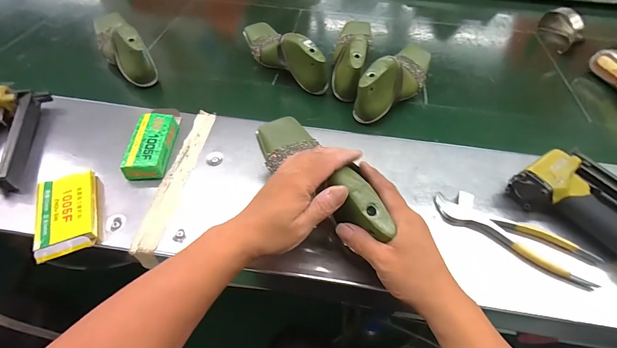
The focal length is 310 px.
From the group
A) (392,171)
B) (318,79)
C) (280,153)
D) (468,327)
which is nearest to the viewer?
(468,327)

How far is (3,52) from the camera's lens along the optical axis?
685 mm

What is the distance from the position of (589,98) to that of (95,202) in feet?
3.277

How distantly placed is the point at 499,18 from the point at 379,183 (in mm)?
850

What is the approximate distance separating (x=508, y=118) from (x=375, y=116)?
1.007 feet

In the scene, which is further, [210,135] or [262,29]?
[262,29]

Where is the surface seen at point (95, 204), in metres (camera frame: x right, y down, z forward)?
(-0.273, 0.039, 0.403)

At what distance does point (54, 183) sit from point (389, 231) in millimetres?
420

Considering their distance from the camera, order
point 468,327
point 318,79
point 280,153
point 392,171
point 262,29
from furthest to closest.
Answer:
1. point 262,29
2. point 318,79
3. point 392,171
4. point 280,153
5. point 468,327

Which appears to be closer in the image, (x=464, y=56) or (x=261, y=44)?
(x=261, y=44)

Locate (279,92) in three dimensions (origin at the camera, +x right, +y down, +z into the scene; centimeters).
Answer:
(-6.0, -16.6, 64.2)

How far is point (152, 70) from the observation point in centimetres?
60.3

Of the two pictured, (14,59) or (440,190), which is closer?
(440,190)

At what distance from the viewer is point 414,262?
0.983ft

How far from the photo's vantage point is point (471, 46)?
755 mm

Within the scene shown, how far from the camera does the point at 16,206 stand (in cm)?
43.6

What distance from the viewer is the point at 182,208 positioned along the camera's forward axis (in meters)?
0.413

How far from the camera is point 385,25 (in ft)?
2.672

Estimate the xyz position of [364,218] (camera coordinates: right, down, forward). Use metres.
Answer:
(0.057, 0.046, 0.320)

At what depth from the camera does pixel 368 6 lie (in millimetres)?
893

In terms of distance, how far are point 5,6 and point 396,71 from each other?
1.077 meters

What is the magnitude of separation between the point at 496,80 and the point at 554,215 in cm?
37.5

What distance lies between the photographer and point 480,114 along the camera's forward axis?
2.093 ft
